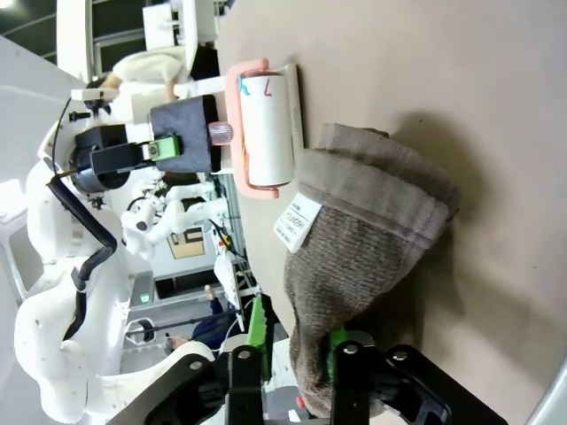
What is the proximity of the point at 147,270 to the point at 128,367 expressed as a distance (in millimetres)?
1932

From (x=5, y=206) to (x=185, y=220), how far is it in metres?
1.674

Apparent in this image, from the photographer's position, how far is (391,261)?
10.5 cm

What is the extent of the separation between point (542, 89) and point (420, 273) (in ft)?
0.416

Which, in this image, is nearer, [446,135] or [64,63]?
[446,135]

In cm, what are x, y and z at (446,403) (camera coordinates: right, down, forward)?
(4.3, 4.9, 6.7)

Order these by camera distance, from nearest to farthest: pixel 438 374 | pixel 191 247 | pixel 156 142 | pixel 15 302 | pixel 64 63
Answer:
pixel 438 374, pixel 156 142, pixel 15 302, pixel 191 247, pixel 64 63

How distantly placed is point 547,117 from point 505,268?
0.224ft

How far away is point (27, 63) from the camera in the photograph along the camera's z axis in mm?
2341

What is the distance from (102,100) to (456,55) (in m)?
0.452

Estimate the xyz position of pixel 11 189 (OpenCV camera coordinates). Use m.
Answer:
(-2.341, -0.244, 2.057)

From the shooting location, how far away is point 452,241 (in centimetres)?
15.1

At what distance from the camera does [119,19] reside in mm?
4153

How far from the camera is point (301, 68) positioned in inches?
11.20

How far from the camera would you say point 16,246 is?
6.634 ft

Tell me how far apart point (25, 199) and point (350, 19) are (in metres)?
3.216

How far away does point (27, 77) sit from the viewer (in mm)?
2359

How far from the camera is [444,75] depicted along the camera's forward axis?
132 millimetres

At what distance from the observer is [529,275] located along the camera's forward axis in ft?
0.348

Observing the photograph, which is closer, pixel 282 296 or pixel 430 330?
pixel 430 330

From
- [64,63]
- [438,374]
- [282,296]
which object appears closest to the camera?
[438,374]

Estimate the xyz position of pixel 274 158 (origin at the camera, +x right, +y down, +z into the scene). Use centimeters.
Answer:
(-0.9, -5.4, 29.2)

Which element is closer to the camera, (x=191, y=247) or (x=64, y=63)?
(x=191, y=247)
